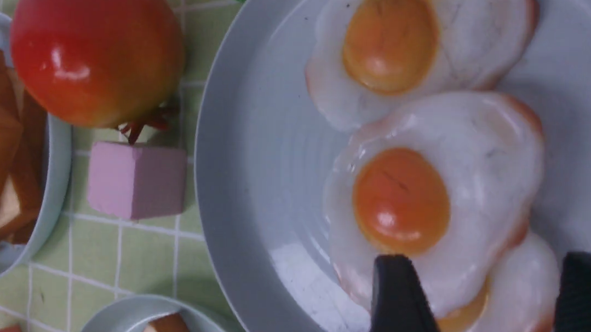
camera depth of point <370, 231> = 0.188 meters
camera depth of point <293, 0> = 0.221 meters
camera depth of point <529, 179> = 0.164 meters
